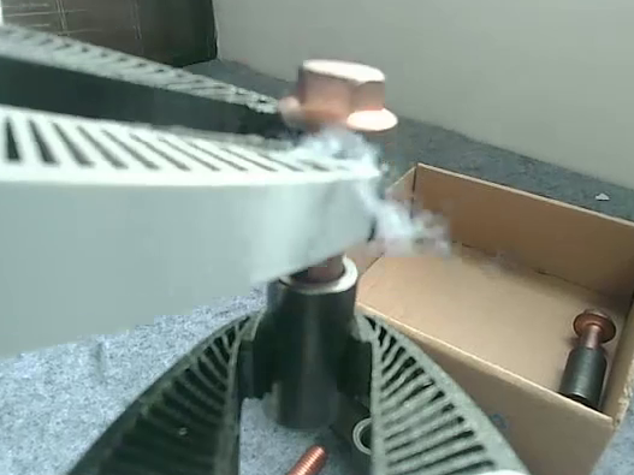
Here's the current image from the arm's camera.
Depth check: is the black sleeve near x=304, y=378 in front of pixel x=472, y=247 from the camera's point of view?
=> yes
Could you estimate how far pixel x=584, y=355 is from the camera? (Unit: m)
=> 0.262 meters
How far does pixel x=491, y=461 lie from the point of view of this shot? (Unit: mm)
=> 80 millimeters
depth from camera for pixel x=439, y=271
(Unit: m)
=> 0.343 meters
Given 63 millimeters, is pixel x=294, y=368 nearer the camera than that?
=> no
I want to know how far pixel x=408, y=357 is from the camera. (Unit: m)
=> 0.104 meters
